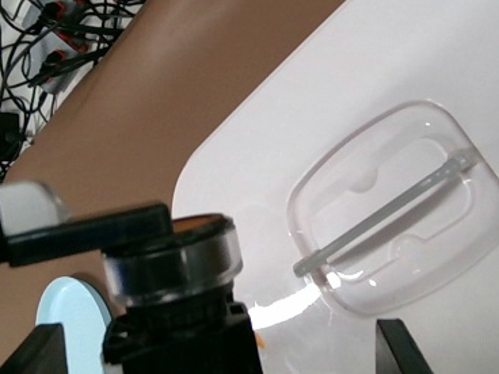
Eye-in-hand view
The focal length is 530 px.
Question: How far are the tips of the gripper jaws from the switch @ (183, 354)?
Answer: 0.022 meters.

